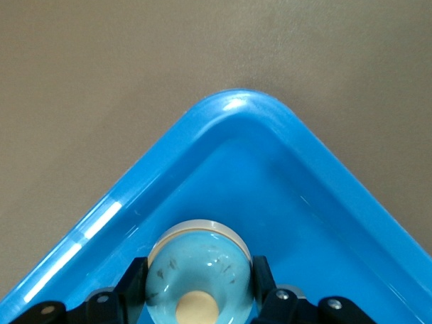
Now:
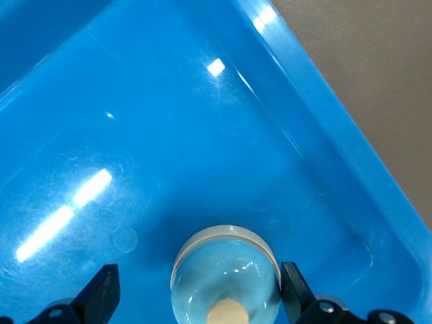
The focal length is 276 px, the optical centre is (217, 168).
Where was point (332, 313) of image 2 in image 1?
on the gripper
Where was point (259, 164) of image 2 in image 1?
[342, 290]
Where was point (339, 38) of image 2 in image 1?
[402, 168]
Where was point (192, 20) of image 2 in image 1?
[269, 173]
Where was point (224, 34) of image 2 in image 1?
[303, 187]
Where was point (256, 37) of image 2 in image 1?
[341, 203]
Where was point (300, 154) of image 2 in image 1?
[379, 277]
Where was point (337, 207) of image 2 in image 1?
[421, 321]
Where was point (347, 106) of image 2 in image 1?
[417, 227]
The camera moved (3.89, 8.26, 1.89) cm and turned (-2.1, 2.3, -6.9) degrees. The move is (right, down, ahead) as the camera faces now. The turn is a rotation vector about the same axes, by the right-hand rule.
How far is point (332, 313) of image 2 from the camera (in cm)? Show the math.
Match in image 1: it moves with the camera, so can't triangulate
Depth ≈ 10.0 cm
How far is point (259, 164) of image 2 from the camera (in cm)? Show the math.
Match in image 1: (342, 290)
Lens distortion: small
Corrected for the turn = (342, 290) rotated by (2.1, -2.3, 6.9) degrees = (313, 289)
Parallax in y = 289 − 164 = 125 px
Pixels from centre = 289 − 168 = 121 px
Depth = (focal length × move down − pixels from centre × move ahead) / parallax = (276 × 8.26 − 121 × 1.89) / 125 = (2279.76 − 228.69) / 125 = 2051.07 / 125 = 16.4 cm
